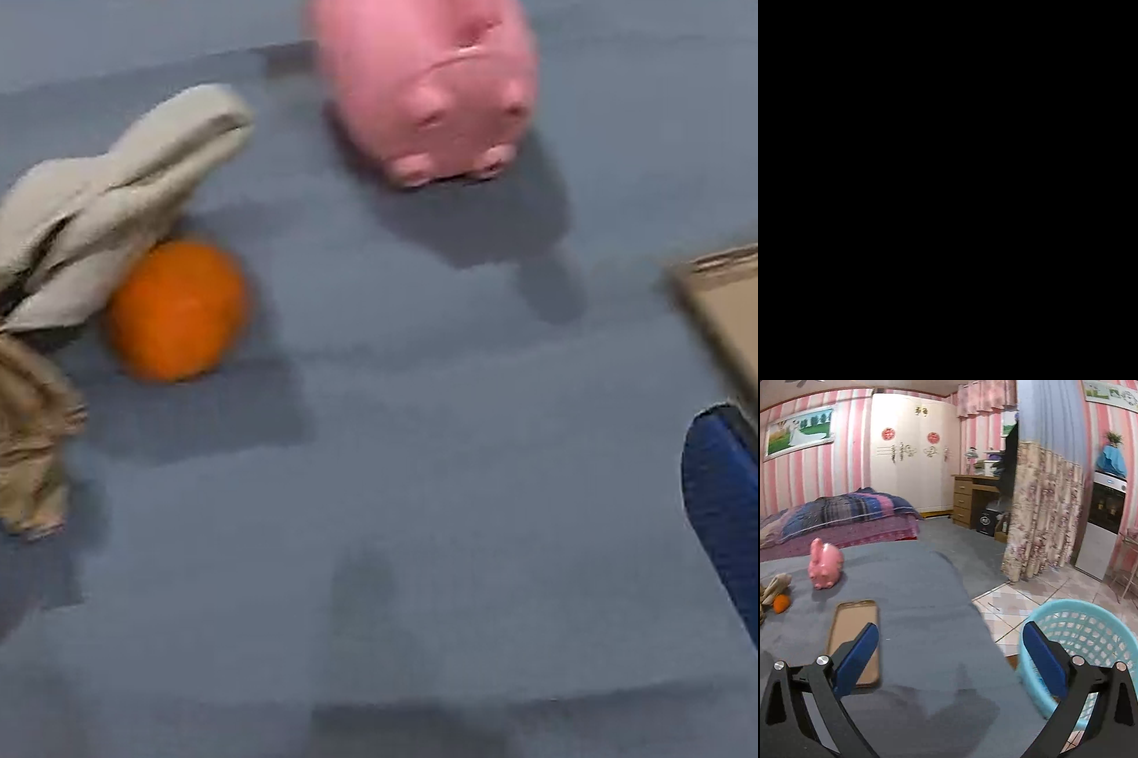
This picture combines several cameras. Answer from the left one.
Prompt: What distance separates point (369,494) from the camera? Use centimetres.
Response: Roughly 20.9 cm from the viewpoint.

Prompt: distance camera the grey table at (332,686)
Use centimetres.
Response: I'd say 17.6 cm.

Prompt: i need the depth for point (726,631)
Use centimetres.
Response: Maybe 19.0 cm.

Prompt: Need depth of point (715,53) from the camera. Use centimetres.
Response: Estimated at 37.7 cm.

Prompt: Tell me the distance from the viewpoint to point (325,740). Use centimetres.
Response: 16.8 cm.

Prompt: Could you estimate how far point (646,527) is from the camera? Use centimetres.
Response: The depth is 20.8 cm.

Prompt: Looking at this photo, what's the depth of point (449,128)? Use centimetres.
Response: It's 26.8 cm away.

